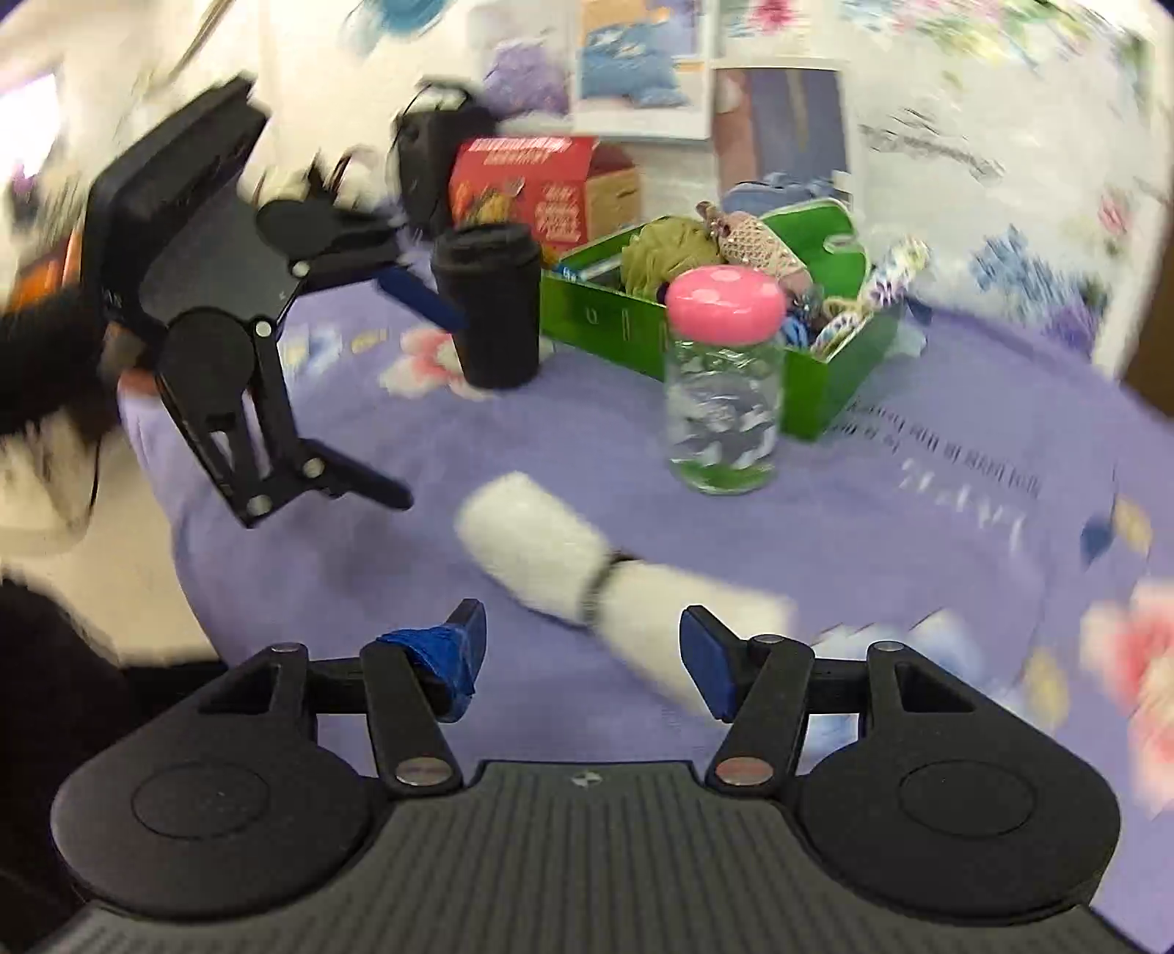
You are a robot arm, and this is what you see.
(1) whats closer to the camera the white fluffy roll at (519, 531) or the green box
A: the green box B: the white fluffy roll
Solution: B
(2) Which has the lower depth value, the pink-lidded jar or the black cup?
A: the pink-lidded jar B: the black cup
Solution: A
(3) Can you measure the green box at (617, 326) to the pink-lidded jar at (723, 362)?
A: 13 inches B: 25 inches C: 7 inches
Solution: C
